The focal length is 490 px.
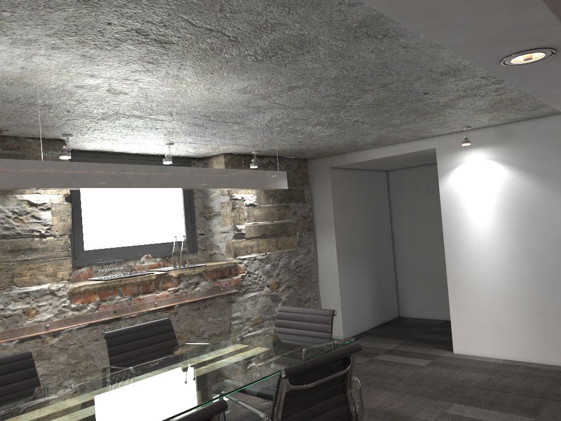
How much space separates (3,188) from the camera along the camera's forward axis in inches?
73.6

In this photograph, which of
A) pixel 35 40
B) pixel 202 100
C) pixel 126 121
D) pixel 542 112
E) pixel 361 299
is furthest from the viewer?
pixel 361 299

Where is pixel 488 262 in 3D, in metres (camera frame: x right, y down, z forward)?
(1.94, 0.48, 4.53)

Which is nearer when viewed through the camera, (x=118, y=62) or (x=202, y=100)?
(x=118, y=62)

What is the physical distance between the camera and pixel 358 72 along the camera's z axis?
8.16ft

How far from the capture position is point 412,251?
21.3 feet

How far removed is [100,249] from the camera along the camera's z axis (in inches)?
163

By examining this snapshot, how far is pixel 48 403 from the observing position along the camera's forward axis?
2.11 metres

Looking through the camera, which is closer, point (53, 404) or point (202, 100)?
point (53, 404)

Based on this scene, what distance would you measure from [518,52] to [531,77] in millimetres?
481

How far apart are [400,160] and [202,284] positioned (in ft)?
8.98

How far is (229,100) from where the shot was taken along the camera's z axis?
112 inches

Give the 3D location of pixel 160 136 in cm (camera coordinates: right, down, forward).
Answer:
(-93, -57, 377)

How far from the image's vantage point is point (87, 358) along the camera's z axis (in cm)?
361

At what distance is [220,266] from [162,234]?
2.10 feet

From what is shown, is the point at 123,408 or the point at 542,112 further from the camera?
the point at 542,112

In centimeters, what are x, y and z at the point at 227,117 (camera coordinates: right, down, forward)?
(-36, -63, 329)

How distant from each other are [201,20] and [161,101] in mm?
1104

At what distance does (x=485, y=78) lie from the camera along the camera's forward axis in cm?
282

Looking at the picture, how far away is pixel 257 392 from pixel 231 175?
4.08 ft

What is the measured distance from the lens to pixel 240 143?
435cm

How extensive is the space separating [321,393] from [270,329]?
110cm

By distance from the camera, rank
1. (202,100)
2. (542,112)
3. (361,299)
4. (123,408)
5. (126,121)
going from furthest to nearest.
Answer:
(361,299)
(542,112)
(126,121)
(202,100)
(123,408)
